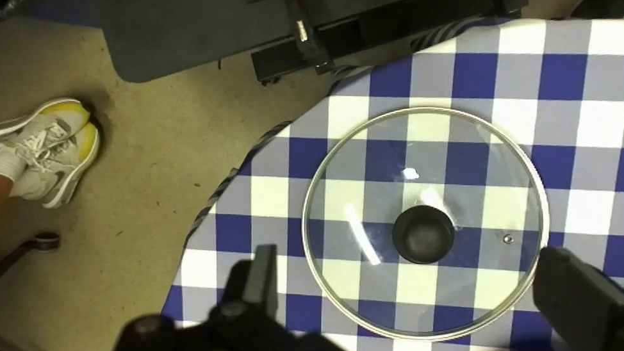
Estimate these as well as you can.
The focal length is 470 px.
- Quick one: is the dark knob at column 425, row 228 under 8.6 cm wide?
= yes
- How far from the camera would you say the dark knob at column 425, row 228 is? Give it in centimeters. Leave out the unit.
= 45.1
